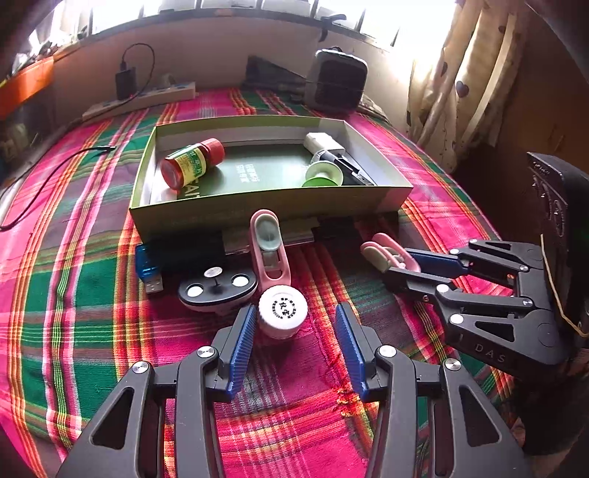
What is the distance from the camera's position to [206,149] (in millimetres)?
174

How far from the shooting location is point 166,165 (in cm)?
15.6

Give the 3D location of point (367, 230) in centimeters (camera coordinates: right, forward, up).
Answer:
(6.5, 19.6, 1.8)

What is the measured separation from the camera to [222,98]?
359 mm

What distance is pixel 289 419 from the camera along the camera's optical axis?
0.097 m

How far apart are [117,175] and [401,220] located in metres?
0.309

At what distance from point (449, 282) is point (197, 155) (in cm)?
21.2

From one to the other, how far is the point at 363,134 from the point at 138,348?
16.59 inches

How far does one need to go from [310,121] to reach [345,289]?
21.7 centimetres

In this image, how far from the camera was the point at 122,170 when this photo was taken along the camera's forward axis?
0.609 feet

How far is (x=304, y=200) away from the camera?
0.161m

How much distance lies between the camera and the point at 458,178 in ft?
2.474

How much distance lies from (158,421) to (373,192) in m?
0.204

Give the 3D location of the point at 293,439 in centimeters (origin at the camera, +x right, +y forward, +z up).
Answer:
(0.0, 9.0, -10.1)

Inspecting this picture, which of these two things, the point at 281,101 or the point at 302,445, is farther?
the point at 281,101

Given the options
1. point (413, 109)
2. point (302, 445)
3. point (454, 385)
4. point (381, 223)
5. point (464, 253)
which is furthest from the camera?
point (413, 109)

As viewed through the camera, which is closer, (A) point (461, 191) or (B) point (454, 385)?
(B) point (454, 385)

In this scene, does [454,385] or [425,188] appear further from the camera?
[425,188]

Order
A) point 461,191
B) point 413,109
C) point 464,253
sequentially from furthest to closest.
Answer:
point 413,109, point 461,191, point 464,253

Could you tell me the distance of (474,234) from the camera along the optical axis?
0.243 meters

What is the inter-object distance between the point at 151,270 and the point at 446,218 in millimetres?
314

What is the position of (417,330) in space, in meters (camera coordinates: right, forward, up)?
(0.091, 0.143, -0.060)

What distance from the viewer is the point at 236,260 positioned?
14.3 cm
